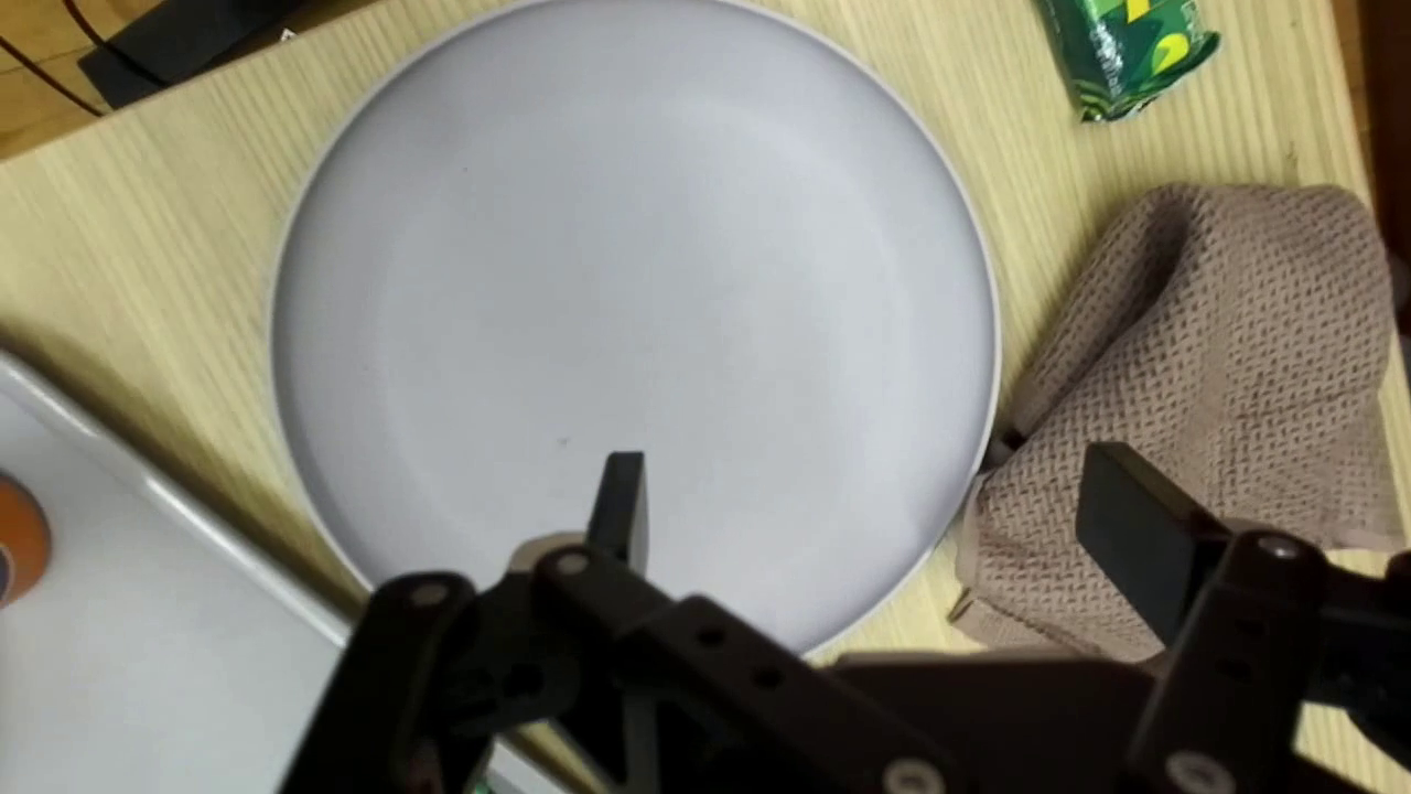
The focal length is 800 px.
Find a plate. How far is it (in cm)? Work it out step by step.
Position in the image: (639, 308)
Endpoints: (281, 251), (1000, 363)
Size in pixels = √((1000 − 281)² + (363 − 251)²) = 728 px
Physical size ≈ 26.1 cm
Distance from the camera = focal length × physical size / size in pixels = 800 × 26.1 / 728 = 28.7 cm
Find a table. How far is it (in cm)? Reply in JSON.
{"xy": [164, 286], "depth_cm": 28.5}
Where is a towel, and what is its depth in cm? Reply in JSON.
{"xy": [1247, 352], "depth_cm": 27.7}
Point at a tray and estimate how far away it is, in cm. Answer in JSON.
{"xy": [154, 483], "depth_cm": 28.1}
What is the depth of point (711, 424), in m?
0.313
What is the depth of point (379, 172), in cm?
27.7
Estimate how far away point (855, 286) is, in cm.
30.6
